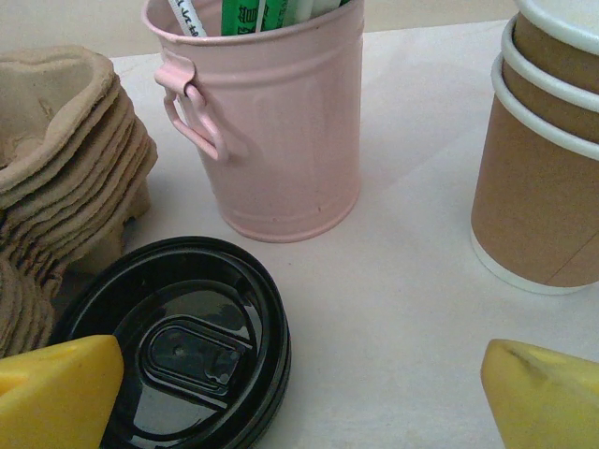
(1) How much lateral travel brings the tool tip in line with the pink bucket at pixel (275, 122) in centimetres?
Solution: left 1.1 cm
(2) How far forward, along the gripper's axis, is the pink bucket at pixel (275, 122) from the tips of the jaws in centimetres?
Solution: 8.4 cm
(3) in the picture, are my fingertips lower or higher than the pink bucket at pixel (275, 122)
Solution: lower
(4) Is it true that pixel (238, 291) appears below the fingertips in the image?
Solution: no
